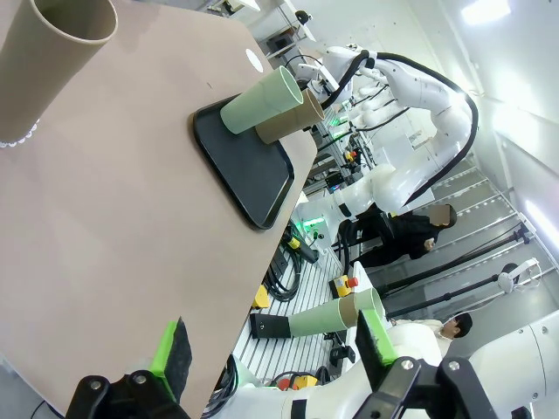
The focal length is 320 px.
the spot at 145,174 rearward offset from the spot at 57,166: 11.7 centimetres
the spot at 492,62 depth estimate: 292.8 centimetres
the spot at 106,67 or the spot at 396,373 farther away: the spot at 106,67
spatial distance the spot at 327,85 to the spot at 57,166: 72.6 centimetres
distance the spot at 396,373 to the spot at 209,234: 40.3 centimetres
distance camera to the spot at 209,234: 46.5 centimetres
